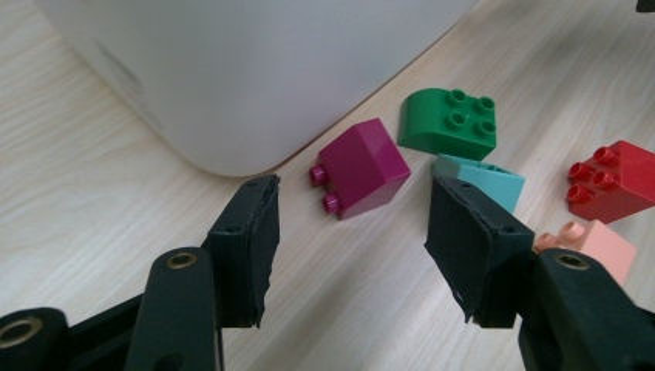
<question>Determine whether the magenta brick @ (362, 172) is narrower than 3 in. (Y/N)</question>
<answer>Y.</answer>
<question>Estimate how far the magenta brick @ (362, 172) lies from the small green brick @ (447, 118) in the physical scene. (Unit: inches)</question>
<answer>2.4 in.</answer>
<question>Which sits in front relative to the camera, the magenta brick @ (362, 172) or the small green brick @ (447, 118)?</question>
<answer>The magenta brick.</answer>
